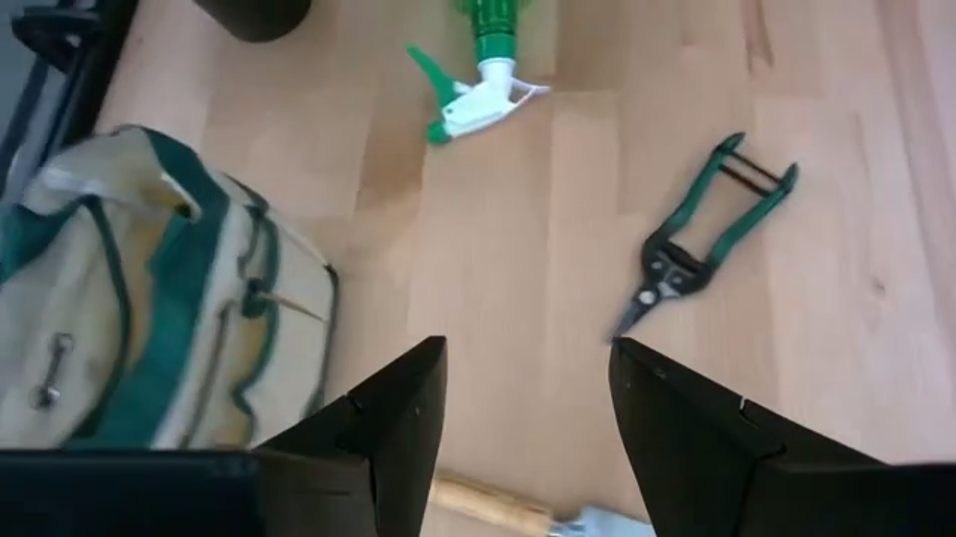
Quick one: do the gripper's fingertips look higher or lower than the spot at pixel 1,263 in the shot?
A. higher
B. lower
B.
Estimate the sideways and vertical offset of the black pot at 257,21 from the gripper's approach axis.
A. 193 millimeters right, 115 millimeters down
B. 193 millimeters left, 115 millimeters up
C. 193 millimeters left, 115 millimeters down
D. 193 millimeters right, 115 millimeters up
B.
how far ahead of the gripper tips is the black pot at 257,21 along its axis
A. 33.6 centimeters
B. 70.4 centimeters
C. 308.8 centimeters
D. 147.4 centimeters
A.
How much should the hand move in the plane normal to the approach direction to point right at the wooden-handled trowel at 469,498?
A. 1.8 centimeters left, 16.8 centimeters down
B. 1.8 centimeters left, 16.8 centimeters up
A.
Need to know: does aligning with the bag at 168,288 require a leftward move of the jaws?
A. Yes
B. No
A.
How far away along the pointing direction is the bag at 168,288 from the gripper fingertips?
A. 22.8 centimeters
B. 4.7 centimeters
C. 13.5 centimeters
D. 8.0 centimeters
D.
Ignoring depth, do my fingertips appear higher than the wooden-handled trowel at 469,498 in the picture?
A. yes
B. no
A.
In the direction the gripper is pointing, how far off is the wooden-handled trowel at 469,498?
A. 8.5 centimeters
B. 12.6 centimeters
B.
